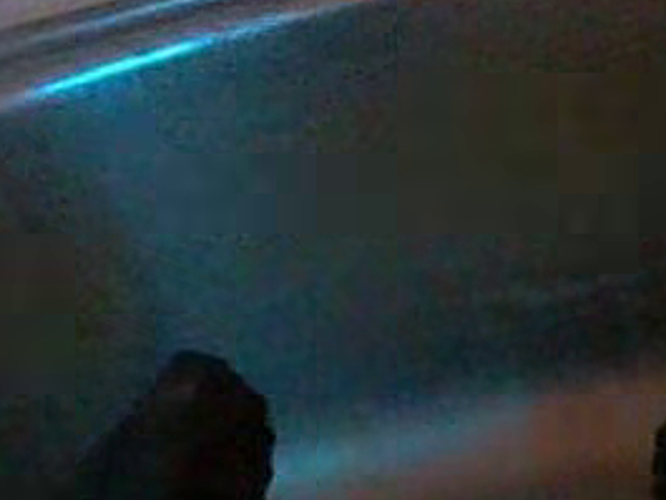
what depth is the point at [227, 38] at
Use centimeters. Format: JSON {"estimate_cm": 28.9}
Is it more than 10 cm from the camera to the point at [436, 69]? Format: JSON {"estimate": true}
Distance of the point at [431, 458] from the lens (centimeters)? Format: JSON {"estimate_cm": 32.2}
Estimate the camera's range to the point at [295, 101]. Use centimeters. Format: JSON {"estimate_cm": 29.2}
When you look at this picture and think about how far things are from the camera, which would you say is nearer, the point at [375, 350] or the point at [157, 458]? Format: JSON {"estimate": "point at [157, 458]"}
